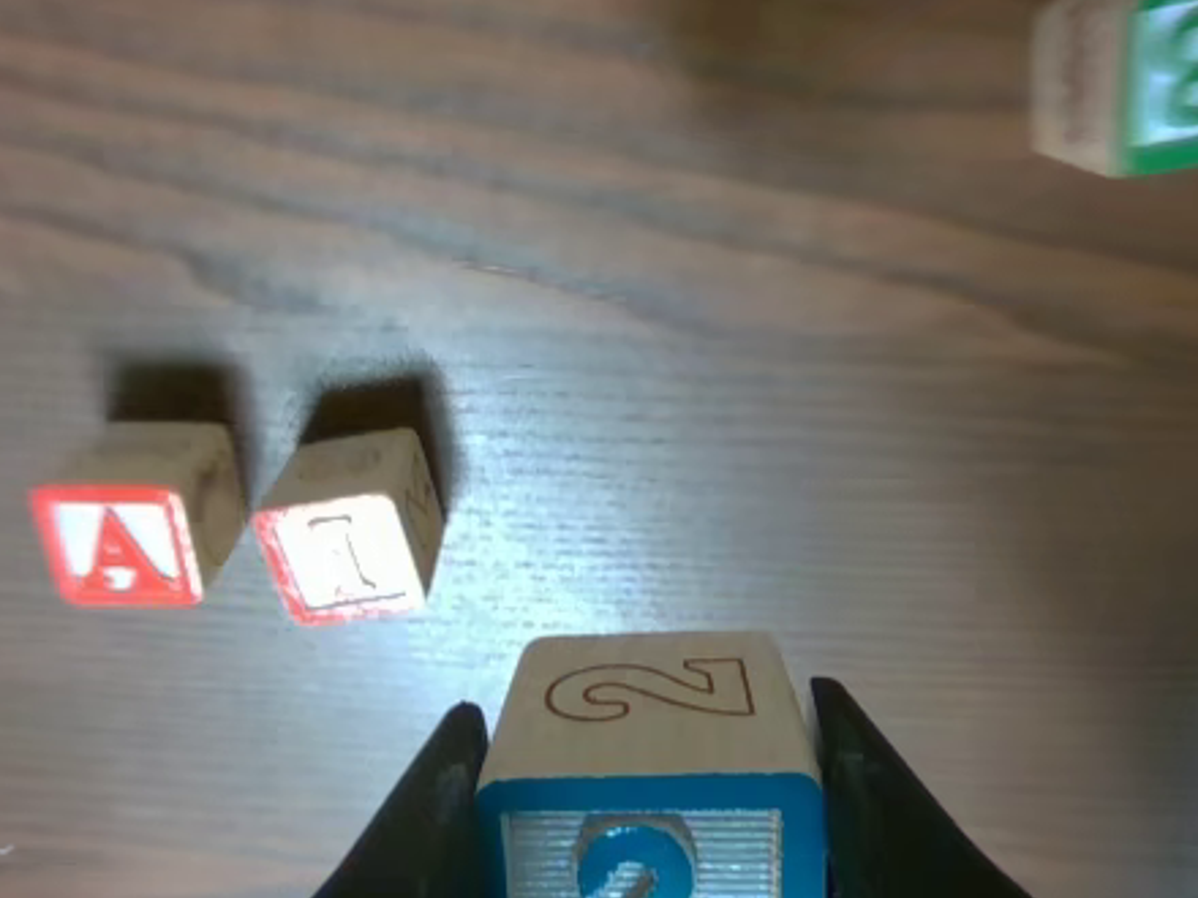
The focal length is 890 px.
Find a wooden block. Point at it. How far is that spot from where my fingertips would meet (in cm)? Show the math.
Where the fingertips would meet: at (615, 765), depth ≈ 9.5 cm
Wooden block: at (140, 512), depth ≈ 17.8 cm
Forward = object depth - fingertip depth = 17.8 - 9.5 = 8.3 cm
Right of the fingertips ≈ -9.6 cm
Down from the fingertips ≈ -2.0 cm
Total distance = √(forward² + right² + down²) = √(8.3² + (-9.6)² + (-2.0)²) = 12.8 cm
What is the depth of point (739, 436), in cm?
20.8
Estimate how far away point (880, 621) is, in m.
0.235
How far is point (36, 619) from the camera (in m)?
0.225
